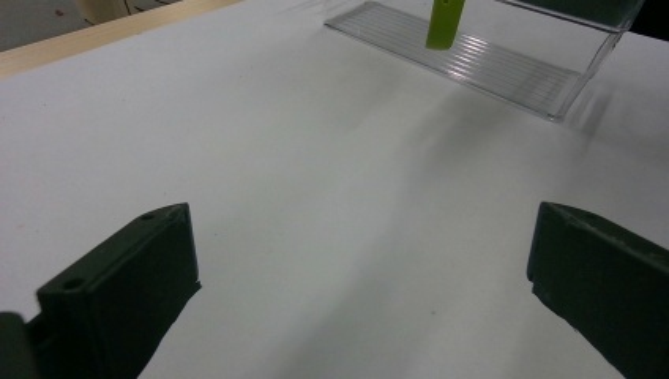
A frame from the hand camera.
Q1. the depth at point 557,357 in mm?
A1. 157

Q2. Point 431,217 closer than point 407,24?
A2. Yes

Q3. Which is closer to where the photo was taken from, point 330,180 or point 172,277?
A3. point 172,277

Q4. What distance separates point 67,136 from the camera in mm?
A4. 231

Q5. What depth does the camera see point 175,338 at in mm?
A5. 151

Q6. Point 175,338 from point 431,217, distance in mm?
A6. 149

